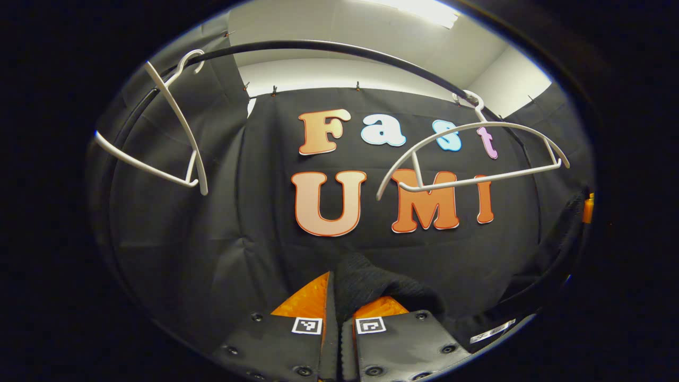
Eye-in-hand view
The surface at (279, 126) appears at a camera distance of 86.1 cm.
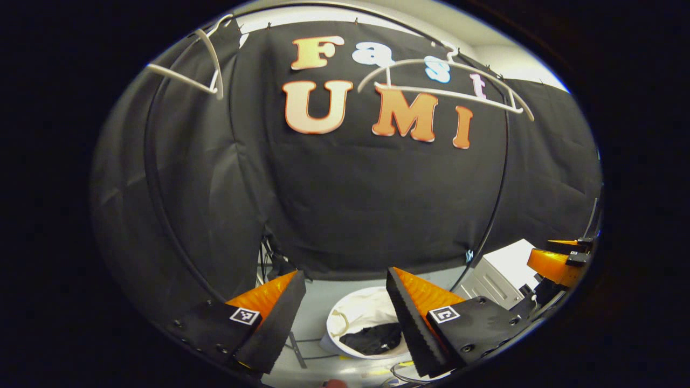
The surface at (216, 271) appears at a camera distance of 55.2 cm.
